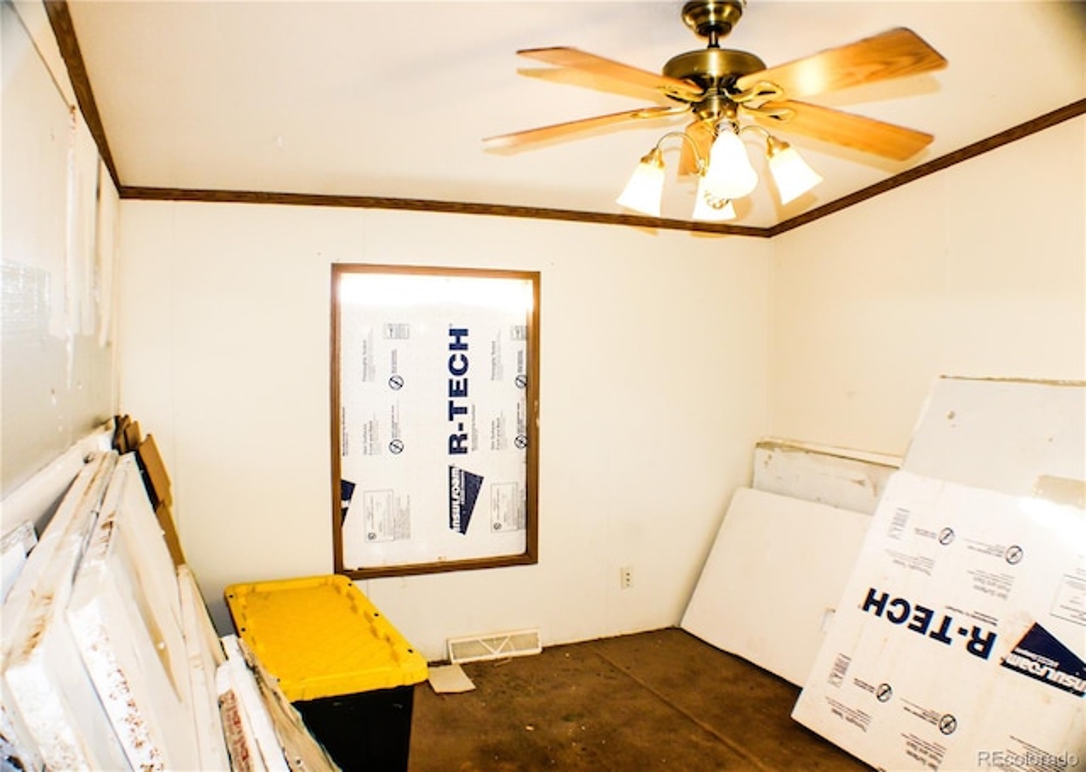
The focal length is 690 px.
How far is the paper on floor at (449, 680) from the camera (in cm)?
319.5
